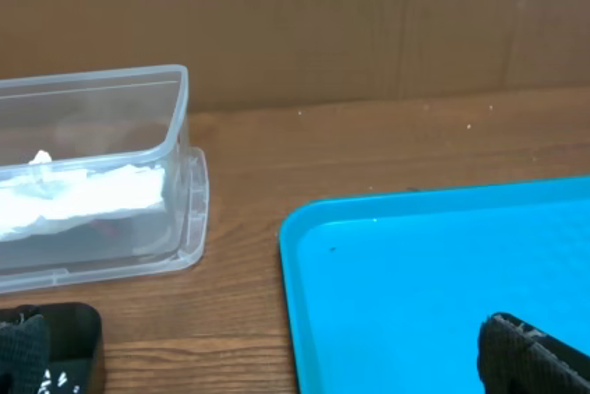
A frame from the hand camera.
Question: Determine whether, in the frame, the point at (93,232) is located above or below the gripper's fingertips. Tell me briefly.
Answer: The point at (93,232) appears above the gripper's fingertips in the frame.

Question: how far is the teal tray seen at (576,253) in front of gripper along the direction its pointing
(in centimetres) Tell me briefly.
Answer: 20.3 centimetres ahead.

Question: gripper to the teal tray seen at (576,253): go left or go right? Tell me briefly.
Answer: Right for the teal tray seen at (576,253).

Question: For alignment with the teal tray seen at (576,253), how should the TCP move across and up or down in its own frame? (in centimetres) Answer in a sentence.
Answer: Move 23.0 centimetres to the right and 13.0 centimetres down.

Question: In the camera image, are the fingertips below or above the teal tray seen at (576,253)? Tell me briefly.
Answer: In the camera image, the fingertips are below the teal tray seen at (576,253).

